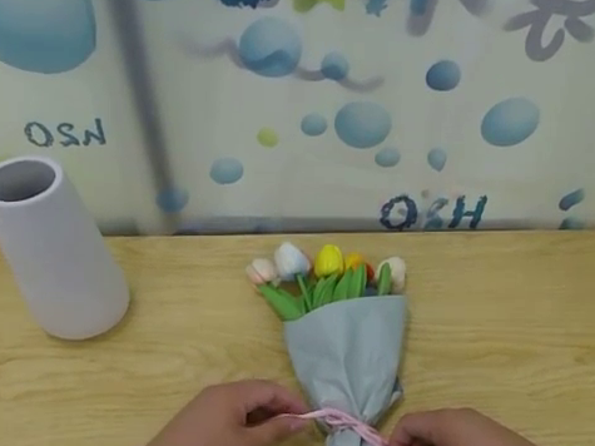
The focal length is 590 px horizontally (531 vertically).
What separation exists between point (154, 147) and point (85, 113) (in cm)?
7.5

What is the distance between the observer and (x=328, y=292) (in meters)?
0.61

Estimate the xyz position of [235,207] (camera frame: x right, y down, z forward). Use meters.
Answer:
(-0.074, -0.019, 0.707)

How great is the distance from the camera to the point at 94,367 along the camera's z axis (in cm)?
57.1

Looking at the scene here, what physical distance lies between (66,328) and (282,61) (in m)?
0.35

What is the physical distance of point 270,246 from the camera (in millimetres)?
692

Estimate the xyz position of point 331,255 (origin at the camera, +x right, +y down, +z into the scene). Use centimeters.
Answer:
(3.7, 4.0, 64.9)

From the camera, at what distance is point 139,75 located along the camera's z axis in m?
0.56

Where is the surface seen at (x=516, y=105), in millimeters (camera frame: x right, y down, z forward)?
(221, -130, 615)

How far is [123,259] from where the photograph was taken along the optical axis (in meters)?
0.69

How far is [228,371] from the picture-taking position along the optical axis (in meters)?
0.56

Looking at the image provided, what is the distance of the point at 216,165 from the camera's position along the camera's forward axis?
2.197ft

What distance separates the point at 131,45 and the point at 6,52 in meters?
0.11

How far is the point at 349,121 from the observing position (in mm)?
631

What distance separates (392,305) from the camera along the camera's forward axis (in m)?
0.57

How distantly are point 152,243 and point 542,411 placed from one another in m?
0.46
